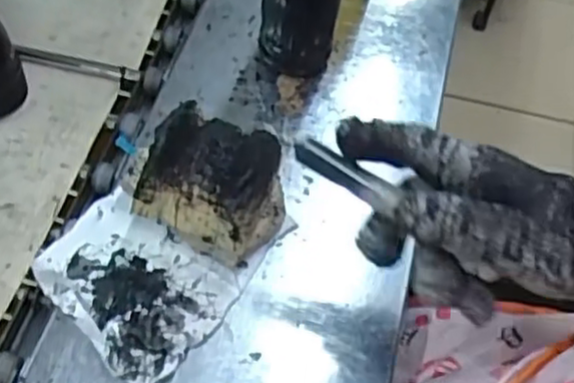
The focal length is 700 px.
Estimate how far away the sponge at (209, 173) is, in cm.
49.5
